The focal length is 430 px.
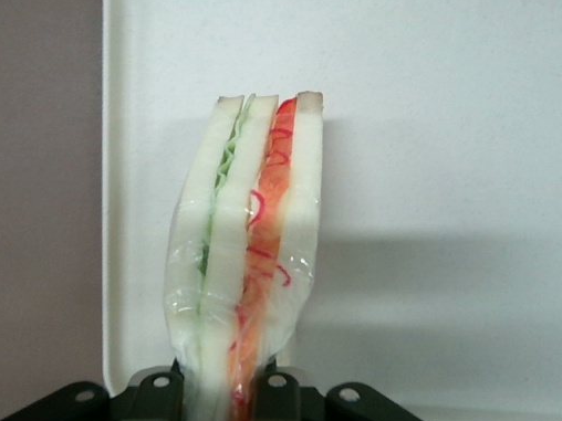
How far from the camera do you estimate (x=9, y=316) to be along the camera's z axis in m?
0.240

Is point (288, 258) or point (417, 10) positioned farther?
point (417, 10)

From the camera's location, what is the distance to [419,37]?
21.7cm

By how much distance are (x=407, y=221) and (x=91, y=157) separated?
0.567 feet

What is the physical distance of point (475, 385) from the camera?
0.777ft

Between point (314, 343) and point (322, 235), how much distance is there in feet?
0.195

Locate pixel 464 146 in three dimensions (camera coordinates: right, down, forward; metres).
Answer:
(0.094, -0.033, 0.223)

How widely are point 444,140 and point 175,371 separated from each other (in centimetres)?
17.2

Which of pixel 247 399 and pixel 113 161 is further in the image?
pixel 113 161

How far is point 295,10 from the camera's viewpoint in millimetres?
216

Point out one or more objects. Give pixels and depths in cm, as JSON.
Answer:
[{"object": "sandwich", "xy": [249, 239], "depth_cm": 13.1}, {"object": "cream tray", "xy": [437, 160], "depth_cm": 22.4}]

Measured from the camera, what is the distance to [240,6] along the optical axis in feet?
0.709

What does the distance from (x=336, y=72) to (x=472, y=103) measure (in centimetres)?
7.1

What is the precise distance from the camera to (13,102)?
0.226 meters

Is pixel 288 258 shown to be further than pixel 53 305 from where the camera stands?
No

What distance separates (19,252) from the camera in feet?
0.772

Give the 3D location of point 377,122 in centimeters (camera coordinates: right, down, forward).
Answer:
(4.9, -4.5, 22.2)

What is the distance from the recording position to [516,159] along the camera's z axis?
22.3 cm
